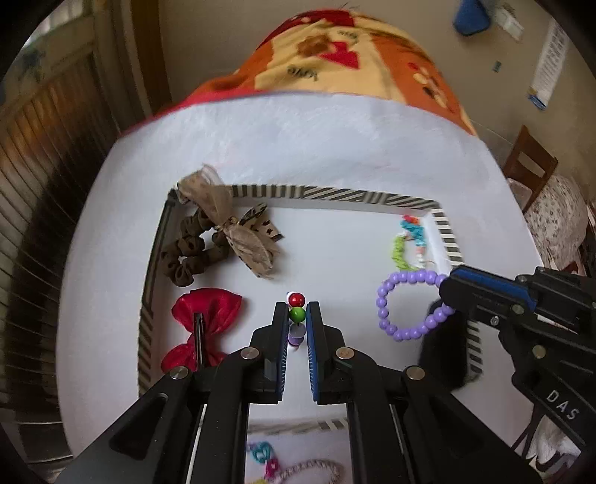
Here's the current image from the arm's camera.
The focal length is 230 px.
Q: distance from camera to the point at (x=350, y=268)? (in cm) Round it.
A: 24cm
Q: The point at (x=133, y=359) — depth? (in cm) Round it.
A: 16cm
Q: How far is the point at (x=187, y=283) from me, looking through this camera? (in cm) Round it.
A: 18cm
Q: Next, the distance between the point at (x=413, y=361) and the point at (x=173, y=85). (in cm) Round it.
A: 83cm
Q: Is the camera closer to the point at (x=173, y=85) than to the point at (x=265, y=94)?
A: No
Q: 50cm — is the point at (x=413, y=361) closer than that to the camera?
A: Yes
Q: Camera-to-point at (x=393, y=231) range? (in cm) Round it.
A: 27cm
